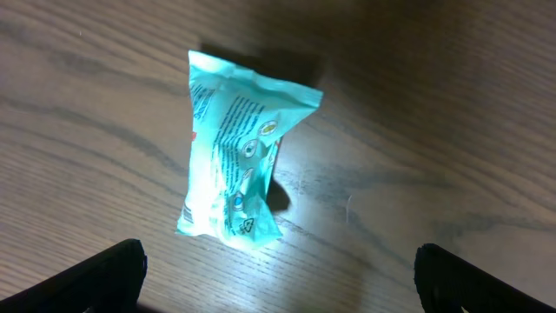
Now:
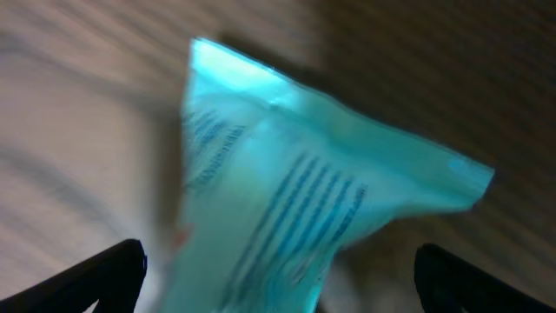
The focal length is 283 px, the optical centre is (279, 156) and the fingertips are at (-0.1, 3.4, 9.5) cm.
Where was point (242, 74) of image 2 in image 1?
[212, 64]
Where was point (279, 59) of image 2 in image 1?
[233, 53]
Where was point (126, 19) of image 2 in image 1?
[152, 45]
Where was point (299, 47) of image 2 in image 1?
[242, 45]
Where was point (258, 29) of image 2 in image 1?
[219, 39]
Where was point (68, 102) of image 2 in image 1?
[130, 92]
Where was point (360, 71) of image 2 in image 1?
[276, 53]
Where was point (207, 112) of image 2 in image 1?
[198, 85]
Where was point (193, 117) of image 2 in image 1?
[193, 88]
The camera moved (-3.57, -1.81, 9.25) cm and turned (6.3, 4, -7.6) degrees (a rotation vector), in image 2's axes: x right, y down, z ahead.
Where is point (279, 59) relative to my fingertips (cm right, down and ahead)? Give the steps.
Match in image 1: (233, 53)
Lens distortion: small
With the camera's turn undone = (233, 53) rotated by (-6.3, -4, 7.6) degrees = (226, 80)
Shift in x = 226 - 279 = -53 px
Pixels from centre = 226 - 279 = -53 px
Depth = (focal length * move right - pixels from centre * move ahead) / shift = (283 * (-3.57) - (-53) * 9.25) / (-53) = (-1010.31 - (-490.25)) / (-53) = -520.06 / (-53) = 9.8 cm
Right of the camera = (x - centre x) * depth / focal length = (279 - 279) * 9.8 / 283 = 0.0 cm
Down from the camera = (y - centre y) * depth / focal length = (59 - 156) * 9.8 / 283 = -3.4 cm
Offset = (right, down, depth) - fingertips = (0.0, -3.4, 9.8) - (-0.1, 3.4, 9.5) = (0.1, -6.8, 0.3) cm
Would the fingertips close on that exact spot? no
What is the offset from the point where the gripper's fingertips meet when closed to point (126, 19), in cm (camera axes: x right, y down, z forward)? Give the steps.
Match in image 1: (152, 45)
Lens distortion: small
With the camera's turn undone = (152, 45) rotated by (-6.3, -4, 7.6) degrees = (147, 60)
Shift in y = 60 - 19 = 41 px
Pixels from centre = 60 - 156 = -96 px
Depth = (focal length * move down - pixels from centre * move ahead) / shift = (283 * (-1.81) - (-96) * 9.25) / 41 = (-512.23 - (-888)) / 41 = 375.77 / 41 = 9.2 cm
Right of the camera = (x - centre x) * depth / focal length = (126 - 279) * 9.2 / 283 = -5.0 cm
Down from the camera = (y - centre y) * depth / focal length = (19 - 156) * 9.2 / 283 = -4.5 cm
Offset = (right, down, depth) - fingertips = (-5.0, -4.5, 9.2) - (-0.1, 3.4, 9.5) = (-4.9, -7.9, -0.3) cm
Would the fingertips close on that exact spot? no
